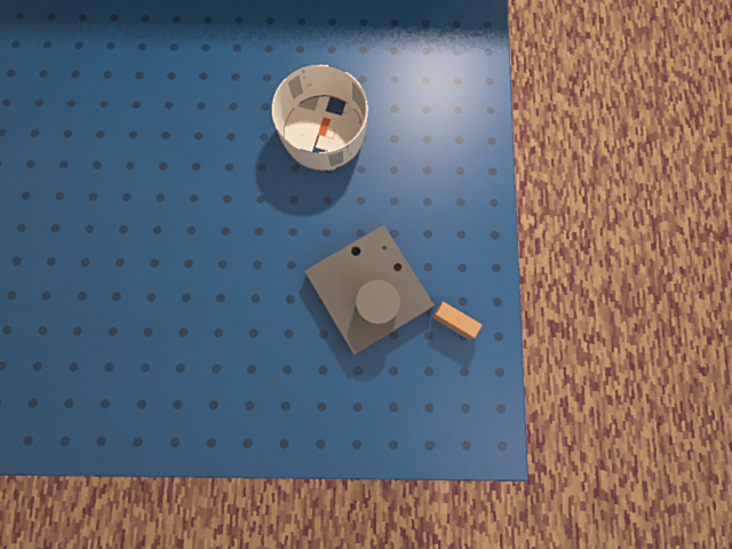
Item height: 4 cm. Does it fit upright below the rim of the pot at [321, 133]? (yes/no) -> Yes
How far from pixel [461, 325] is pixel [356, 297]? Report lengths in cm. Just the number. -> 12
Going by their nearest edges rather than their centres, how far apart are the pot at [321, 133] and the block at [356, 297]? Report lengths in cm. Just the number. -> 9
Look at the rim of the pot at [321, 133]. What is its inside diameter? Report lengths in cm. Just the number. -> 11
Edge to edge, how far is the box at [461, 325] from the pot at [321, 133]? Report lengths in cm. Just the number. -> 21
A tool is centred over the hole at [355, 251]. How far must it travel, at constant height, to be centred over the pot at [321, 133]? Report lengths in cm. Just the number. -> 16
